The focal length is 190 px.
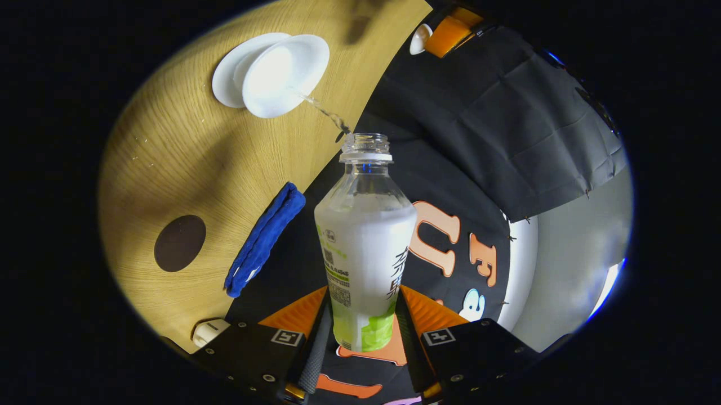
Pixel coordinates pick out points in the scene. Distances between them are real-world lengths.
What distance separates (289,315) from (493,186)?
117.7 cm

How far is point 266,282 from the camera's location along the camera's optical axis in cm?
44.2

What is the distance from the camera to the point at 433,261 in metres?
0.631

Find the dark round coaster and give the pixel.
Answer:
(179, 243)

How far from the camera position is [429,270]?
0.609 meters

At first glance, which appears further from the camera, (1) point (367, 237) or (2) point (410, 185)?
(2) point (410, 185)

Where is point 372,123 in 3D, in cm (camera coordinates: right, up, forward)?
(5.2, 45.7, 77.7)

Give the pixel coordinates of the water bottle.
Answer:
(365, 242)

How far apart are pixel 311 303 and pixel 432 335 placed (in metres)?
0.081

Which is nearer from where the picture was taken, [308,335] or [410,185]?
[308,335]

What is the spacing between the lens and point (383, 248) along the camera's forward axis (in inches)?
3.26

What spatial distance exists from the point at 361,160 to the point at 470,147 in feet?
3.095

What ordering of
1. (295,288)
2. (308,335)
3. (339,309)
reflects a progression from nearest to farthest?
1. (308,335)
2. (339,309)
3. (295,288)

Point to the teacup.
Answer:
[284, 73]

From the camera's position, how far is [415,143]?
0.798m

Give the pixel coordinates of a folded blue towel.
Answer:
(262,242)

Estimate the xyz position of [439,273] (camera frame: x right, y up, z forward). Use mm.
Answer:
(309, -297, 620)

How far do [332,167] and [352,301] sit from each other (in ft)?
2.080

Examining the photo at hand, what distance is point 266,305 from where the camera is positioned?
0.406 meters

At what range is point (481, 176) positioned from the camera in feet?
2.793

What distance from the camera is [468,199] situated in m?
0.850
